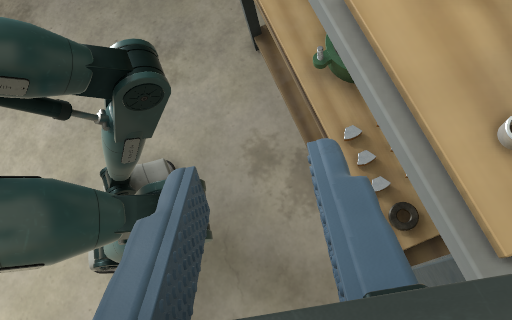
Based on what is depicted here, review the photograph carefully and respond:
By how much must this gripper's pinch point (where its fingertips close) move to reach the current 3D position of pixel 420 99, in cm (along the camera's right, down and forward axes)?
(11.1, -4.7, 13.5)

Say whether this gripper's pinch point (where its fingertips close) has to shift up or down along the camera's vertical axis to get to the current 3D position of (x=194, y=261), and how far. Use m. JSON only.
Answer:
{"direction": "down", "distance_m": 0.024}

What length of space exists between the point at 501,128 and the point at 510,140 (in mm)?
11

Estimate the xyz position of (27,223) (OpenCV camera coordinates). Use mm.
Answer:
(-261, 73, 485)

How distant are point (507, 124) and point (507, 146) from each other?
0.015 m

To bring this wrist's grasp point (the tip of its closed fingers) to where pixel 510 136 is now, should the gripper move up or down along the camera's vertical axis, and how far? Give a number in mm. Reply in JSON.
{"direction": "up", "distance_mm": 21}

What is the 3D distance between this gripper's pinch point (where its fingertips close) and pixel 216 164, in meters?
1.023

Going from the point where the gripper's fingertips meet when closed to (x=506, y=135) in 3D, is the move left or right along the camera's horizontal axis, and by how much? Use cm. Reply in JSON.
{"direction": "right", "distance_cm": 15.3}

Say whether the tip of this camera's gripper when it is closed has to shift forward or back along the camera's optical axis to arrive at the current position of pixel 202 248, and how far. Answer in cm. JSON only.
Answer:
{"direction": "back", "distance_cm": 1.8}

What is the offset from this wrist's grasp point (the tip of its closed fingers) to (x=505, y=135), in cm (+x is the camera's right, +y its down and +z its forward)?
(15.3, -2.1, 10.8)

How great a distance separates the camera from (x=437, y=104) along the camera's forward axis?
0.934ft

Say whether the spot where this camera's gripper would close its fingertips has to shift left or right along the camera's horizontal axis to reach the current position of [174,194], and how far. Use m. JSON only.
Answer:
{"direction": "left", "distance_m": 0.026}

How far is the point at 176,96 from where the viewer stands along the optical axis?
1254mm

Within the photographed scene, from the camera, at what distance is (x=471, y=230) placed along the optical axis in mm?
269

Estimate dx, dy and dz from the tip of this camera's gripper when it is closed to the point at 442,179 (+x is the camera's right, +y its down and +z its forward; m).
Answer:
(0.123, 0.007, 0.129)

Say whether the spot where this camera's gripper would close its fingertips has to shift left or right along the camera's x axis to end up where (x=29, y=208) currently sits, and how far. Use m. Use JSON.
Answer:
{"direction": "left", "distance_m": 0.262}

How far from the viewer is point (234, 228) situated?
1.109 metres

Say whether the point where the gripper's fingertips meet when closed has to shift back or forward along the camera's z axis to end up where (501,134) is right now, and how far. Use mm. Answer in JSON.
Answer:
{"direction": "forward", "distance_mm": 113}

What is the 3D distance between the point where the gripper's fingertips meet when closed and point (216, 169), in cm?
101.9

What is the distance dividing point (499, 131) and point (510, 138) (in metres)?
0.012
